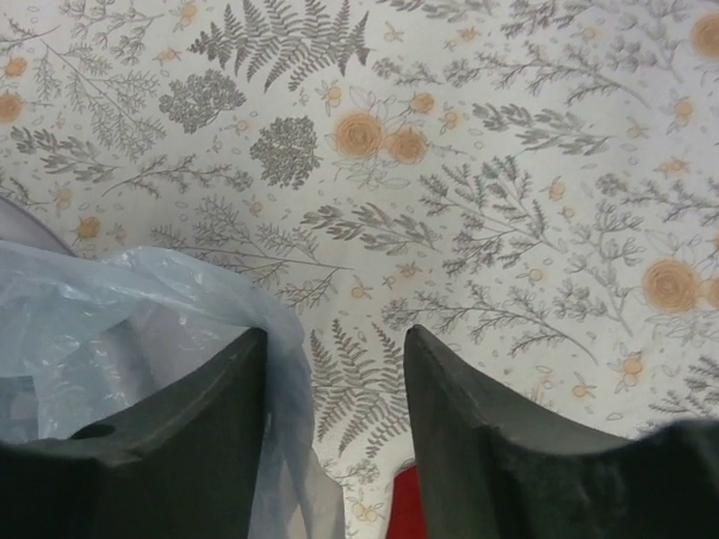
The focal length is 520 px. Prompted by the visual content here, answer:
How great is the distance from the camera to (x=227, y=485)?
90mm

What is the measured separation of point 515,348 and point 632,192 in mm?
149

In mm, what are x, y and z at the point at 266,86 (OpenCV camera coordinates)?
(-79, -154, 432)

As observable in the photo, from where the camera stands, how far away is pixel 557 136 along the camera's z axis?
40.9 cm

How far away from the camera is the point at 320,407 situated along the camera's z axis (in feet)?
1.27

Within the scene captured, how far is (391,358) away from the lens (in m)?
0.39

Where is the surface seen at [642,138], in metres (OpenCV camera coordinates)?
(0.217, -0.100, 0.404)

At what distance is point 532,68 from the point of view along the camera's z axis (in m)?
0.42

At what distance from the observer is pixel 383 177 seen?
0.41 metres

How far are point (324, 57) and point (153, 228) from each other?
0.663 ft

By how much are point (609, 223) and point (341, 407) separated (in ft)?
0.81

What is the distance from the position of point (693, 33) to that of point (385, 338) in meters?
0.34

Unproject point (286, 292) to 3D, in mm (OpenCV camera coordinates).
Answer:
(-58, 18, 404)

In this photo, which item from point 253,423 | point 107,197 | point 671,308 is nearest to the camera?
point 253,423

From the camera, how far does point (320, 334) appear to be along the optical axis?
15.64 inches

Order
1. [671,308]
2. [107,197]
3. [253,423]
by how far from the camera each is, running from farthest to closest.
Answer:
[107,197] → [671,308] → [253,423]

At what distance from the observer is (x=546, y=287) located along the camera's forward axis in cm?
39.1

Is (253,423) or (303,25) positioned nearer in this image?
(253,423)

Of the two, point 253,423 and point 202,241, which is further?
point 202,241

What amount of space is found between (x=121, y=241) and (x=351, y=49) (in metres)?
0.25

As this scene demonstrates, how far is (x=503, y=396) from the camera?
92 millimetres

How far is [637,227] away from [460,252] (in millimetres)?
133

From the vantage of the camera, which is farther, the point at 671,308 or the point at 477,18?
the point at 477,18
